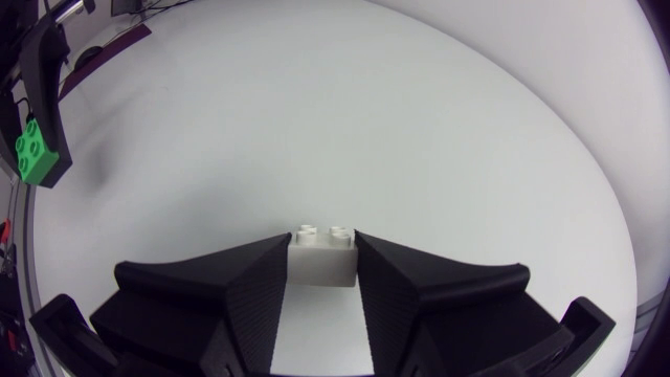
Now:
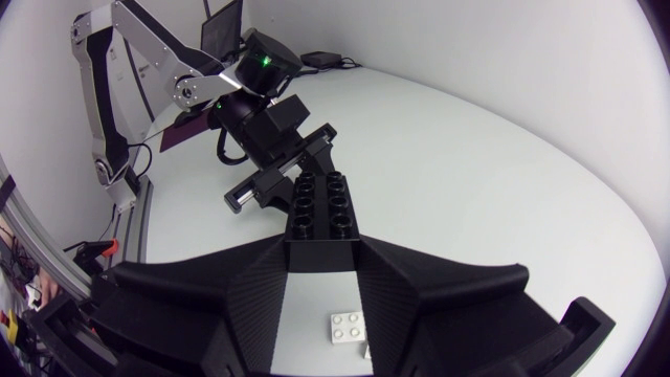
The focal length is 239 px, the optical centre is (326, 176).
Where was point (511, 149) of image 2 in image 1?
[453, 62]
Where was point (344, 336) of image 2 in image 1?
hidden
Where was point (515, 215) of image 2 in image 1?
[464, 138]
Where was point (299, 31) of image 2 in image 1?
out of view
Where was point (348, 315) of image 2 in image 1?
hidden
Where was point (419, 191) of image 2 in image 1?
[322, 98]
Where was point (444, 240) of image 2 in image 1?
[358, 167]
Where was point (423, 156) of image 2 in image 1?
[334, 58]
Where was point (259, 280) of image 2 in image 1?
on the gripper
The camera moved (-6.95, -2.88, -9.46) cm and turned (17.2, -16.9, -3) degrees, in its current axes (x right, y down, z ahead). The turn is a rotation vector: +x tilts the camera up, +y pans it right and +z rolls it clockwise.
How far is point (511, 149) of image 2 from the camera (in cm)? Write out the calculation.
Match in image 1: (453, 62)
Lens distortion: too large to triangulate
Estimated depth: about 39.7 cm
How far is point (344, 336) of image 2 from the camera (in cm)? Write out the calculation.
Match in image 1: hidden, so can't triangulate
Estimated depth: about 18.9 cm
